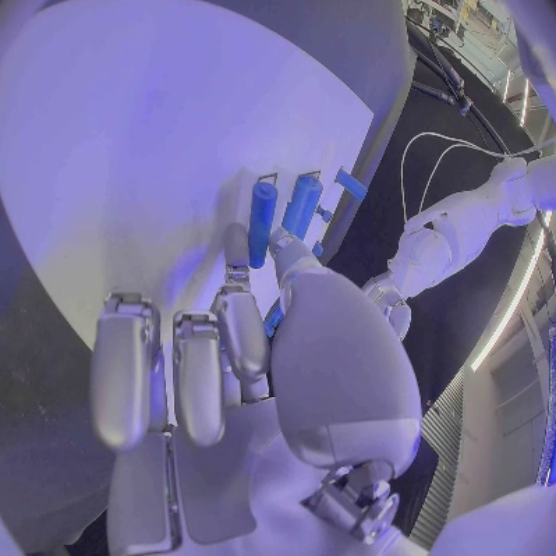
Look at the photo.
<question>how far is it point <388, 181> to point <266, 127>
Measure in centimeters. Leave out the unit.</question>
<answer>67.9</answer>
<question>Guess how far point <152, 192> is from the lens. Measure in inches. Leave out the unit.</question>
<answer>2.7</answer>
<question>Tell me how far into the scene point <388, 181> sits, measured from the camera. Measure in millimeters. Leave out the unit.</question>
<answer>600</answer>
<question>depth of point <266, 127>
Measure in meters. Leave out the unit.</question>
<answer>0.105</answer>
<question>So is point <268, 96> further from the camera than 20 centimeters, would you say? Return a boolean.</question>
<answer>False</answer>
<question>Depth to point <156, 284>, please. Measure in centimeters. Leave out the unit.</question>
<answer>9.7</answer>
